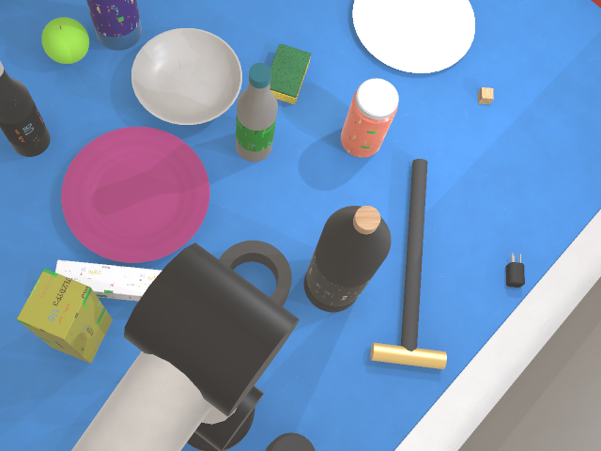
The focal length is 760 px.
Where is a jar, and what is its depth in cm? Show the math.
Location: (369, 117)
Edge pixels: (349, 108), (389, 126)
Size in pixels = sqrt((389 - 349)^2 + (126 - 108)^2) = 44 px
True size: about 6.5 cm
Depth = focal length * true size / size in pixels = 760 * 6.5 / 44 = 112.3 cm
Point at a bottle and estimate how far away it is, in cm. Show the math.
Location: (256, 116)
Edge pixels: (236, 111), (276, 113)
Size in pixels = sqrt((276 - 236)^2 + (113 - 111)^2) = 40 px
True size: about 5.7 cm
Depth = focal length * true size / size in pixels = 760 * 5.7 / 40 = 108.3 cm
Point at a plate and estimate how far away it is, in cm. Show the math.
Location: (135, 194)
Edge pixels: (61, 194), (208, 194)
Size in pixels = 208 - 61 = 147 px
True size: about 22.5 cm
Depth = focal length * true size / size in pixels = 760 * 22.5 / 147 = 116.3 cm
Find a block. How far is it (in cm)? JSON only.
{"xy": [485, 96], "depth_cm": 128.2}
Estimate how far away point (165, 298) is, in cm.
52.1
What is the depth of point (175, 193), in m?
1.190
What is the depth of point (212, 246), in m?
1.172
